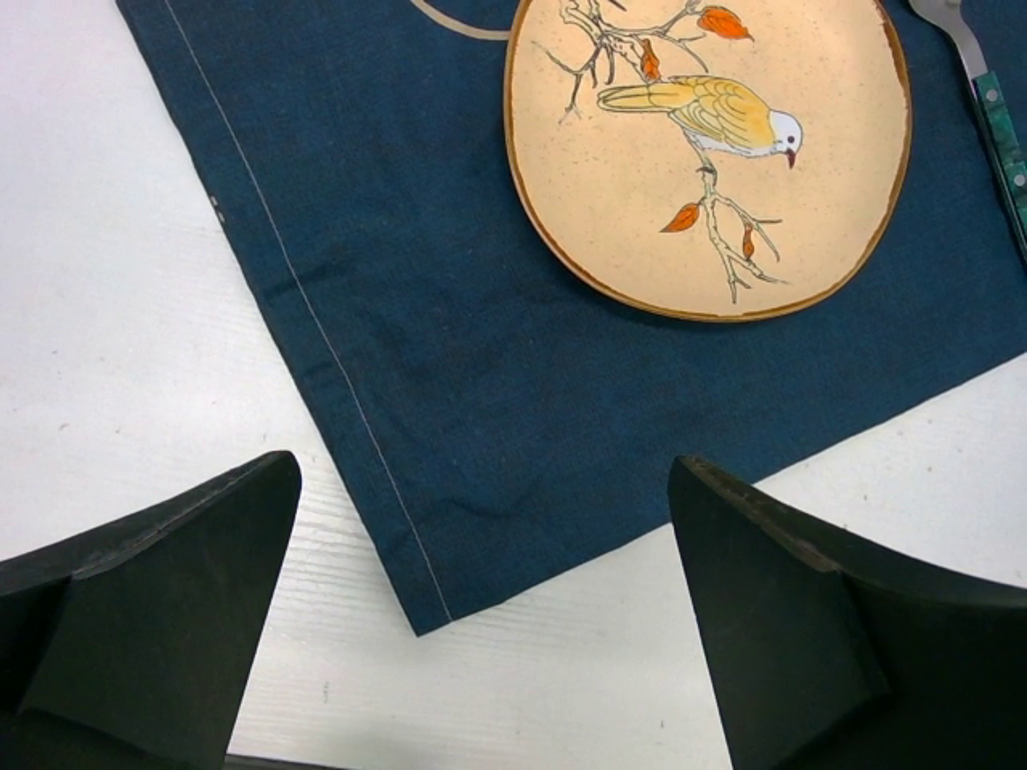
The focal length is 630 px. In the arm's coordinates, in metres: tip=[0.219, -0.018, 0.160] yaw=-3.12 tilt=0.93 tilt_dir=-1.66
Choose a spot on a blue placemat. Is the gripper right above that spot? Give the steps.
Blue placemat: at (504, 413)
Spot straight below the gripper: (453, 443)
Offset right in the image ≈ 0.024 m
Offset up in the image ≈ 0.014 m
Image right, in the arm's axes = (cos(yaw), sin(yaw)) = (cos(-3.12), sin(-3.12)) = (-1.000, -0.022)
Image up, in the arm's axes = (-sin(yaw), cos(yaw)) = (0.022, -1.000)
Move = offset right × image right + offset up × image up = 0.024 × (-1.000, -0.022) + 0.014 × (0.022, -1.000) = (-0.024, -0.015) m
Target = tip + move = (0.219, -0.018) + (-0.024, -0.015) = (0.195, -0.033) m
Length of the move = √((-0.024)² + (-0.015)²) = 0.028 m
Lined up (within 0.02 m)? 0.028 ≥ 0.02, so no
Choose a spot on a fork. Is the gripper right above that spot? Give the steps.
Fork: at (971, 56)
Spot straight below the gripper: (453, 443)
Offset right in the image ≈ 0.265 m
Offset up in the image ≈ 0.199 m
Image right, in the arm's axes = (cos(yaw), sin(yaw)) = (cos(-3.12), sin(-3.12)) = (-1.000, -0.022)
Image up, in the arm's axes = (-sin(yaw), cos(yaw)) = (0.022, -1.000)
Move = offset right × image right + offset up × image up = 0.265 × (-1.000, -0.022) + 0.199 × (0.022, -1.000) = (-0.261, -0.205) m
Target = tip + move = (0.219, -0.018) + (-0.261, -0.205) = (-0.042, -0.223) m
Length of the move = √((-0.261)² + (-0.205)²) = 0.332 m
Lined up (within 0.02 m)? 0.332 ≥ 0.02, so no
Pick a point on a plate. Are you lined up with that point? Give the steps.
Plate: at (711, 153)
Spot straight below the gripper: (453, 443)
Offset right in the image ≈ 0.124 m
Offset up in the image ≈ 0.140 m
Image right, in the arm's axes = (cos(yaw), sin(yaw)) = (cos(-3.12), sin(-3.12)) = (-1.000, -0.022)
Image up, in the arm's axes = (-sin(yaw), cos(yaw)) = (0.022, -1.000)
Move = offset right × image right + offset up × image up = 0.124 × (-1.000, -0.022) + 0.140 × (0.022, -1.000) = (-0.121, -0.143) m
Target = tip + move = (0.219, -0.018) + (-0.121, -0.143) = (0.098, -0.161) m
Length of the move = √((-0.121)² + (-0.143)²) = 0.187 m
Lined up (within 0.02 m)? 0.187 ≥ 0.02, so no
